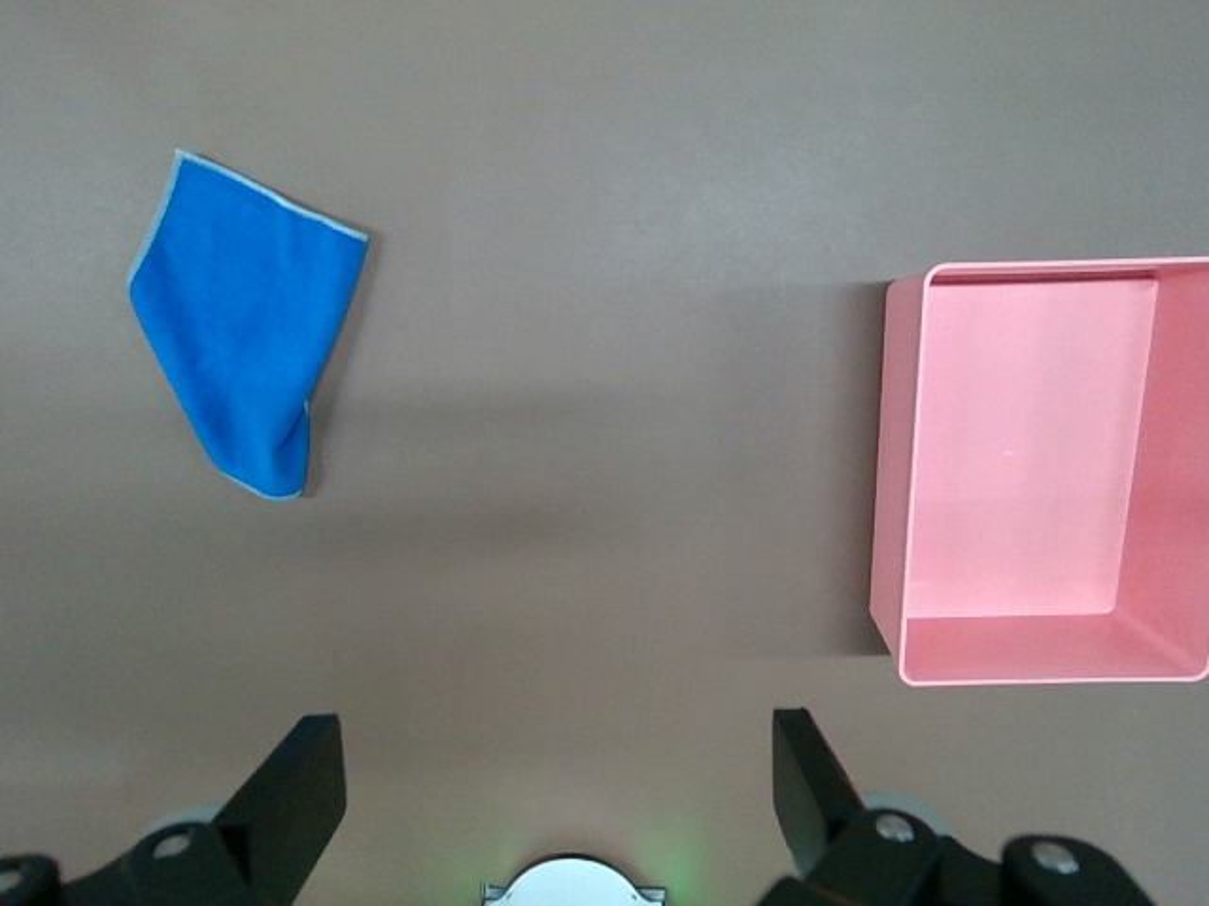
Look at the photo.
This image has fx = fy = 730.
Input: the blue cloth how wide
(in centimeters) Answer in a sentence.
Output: It's about 17.1 cm across.
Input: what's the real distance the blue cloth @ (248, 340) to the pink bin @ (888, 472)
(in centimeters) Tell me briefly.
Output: ~54.9 cm
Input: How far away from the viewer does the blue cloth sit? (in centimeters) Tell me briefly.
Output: About 62.1 cm from the camera.
